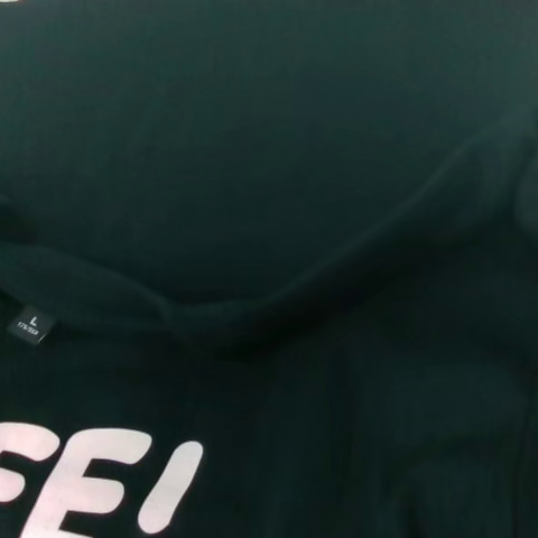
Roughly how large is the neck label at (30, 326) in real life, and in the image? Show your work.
Real span ≈ 1.4 cm
Edge pixels: (22, 339), (41, 311)
Span in pixels = √((41 - 22)² + (339 - 311)²) = 34 px
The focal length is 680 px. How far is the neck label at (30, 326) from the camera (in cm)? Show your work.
Depth = focal length × real span / span in pixels = 680 × 1.4 / 34 = 28.0 cm
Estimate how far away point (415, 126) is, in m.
0.320
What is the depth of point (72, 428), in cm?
26.8
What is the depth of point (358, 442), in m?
0.231
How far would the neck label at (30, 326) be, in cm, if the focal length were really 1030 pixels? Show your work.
Depth = focal length × real span / span in pixels = 1030 × 1.4 / 34 = 42.4 cm
